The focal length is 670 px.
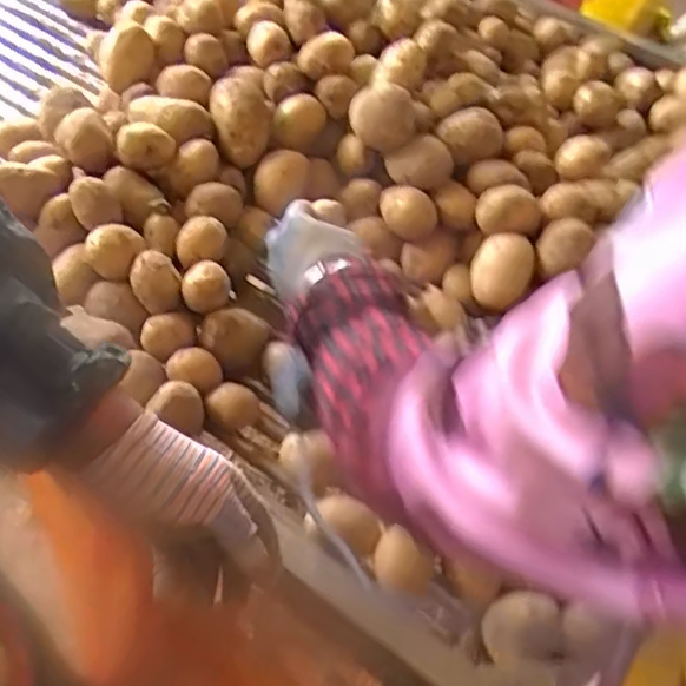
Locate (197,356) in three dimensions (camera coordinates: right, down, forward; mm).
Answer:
(-133, 13, 609)

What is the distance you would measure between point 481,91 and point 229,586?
648 millimetres

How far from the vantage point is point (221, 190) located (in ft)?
2.306

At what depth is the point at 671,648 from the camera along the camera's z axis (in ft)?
1.022

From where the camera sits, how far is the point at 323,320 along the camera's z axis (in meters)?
0.477

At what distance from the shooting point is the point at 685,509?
0.187 meters

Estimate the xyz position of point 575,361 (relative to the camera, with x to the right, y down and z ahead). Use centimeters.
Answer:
(7.5, 0.6, 21.7)

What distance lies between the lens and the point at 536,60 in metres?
1.096

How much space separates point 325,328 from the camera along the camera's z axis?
1.572ft

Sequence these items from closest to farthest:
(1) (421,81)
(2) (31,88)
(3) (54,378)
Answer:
(3) (54,378) < (1) (421,81) < (2) (31,88)

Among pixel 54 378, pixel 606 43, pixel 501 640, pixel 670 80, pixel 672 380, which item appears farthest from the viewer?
pixel 606 43

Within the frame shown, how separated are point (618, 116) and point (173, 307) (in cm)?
72.2

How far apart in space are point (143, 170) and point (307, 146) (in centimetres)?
19.3

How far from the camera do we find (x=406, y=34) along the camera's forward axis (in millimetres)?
832

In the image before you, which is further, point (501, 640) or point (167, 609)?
point (167, 609)

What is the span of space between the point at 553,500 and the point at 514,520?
0.082 feet

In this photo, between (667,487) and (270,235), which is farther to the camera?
(270,235)

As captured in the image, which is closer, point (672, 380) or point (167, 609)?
point (672, 380)

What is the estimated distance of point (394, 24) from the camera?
32.53 inches

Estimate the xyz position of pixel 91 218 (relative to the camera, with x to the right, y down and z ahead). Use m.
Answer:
(-0.241, -0.118, 0.648)

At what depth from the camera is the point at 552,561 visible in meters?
0.250

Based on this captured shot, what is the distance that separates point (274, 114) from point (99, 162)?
20.1 centimetres

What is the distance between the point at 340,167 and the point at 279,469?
0.377m
